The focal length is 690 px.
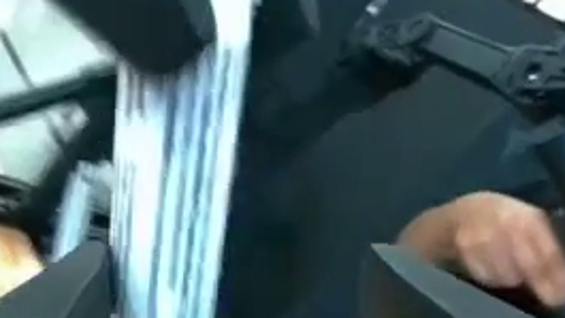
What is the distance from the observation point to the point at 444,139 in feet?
8.471

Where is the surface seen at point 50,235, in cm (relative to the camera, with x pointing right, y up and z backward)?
(-27.0, -8.9, -77.2)

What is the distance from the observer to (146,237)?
11.9 centimetres

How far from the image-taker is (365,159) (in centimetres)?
271.3

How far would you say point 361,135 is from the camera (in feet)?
8.980

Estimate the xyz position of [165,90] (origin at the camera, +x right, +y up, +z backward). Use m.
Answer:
(-0.021, 0.012, -0.120)

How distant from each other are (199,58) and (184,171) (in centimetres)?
2.0

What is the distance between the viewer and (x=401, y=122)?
266.8cm

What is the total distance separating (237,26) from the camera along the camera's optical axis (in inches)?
4.87

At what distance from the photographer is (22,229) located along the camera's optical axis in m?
0.761

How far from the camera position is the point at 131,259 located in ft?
0.391

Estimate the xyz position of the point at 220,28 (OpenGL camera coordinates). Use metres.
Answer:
(-0.011, 0.023, -0.122)

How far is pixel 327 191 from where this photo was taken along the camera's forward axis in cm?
276.0
